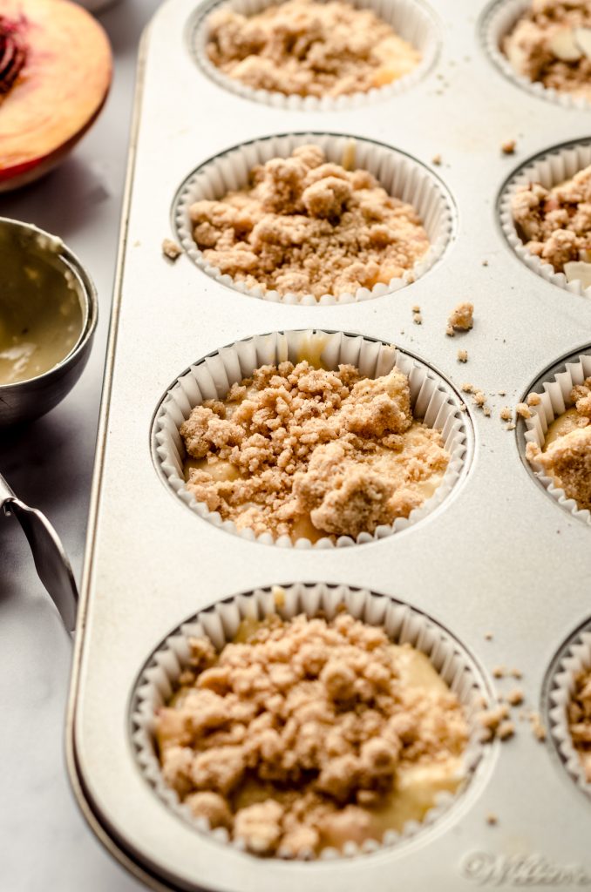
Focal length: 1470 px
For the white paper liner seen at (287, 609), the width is 67 millimetres.
